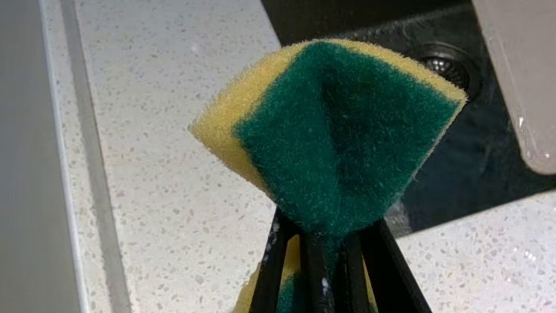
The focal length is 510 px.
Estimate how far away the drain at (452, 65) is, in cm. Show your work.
Real span ≈ 9.5 cm
Opposite edges: (422, 44), (479, 84)
Apparent span = √((479 − 422)² + (84 − 44)²) = 70 px
Depth = focal length × real span / apparent span = 510 × 9.5 / 70 = 69.2 cm
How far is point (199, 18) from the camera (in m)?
0.428
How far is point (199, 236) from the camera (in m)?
0.331
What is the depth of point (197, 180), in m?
0.351
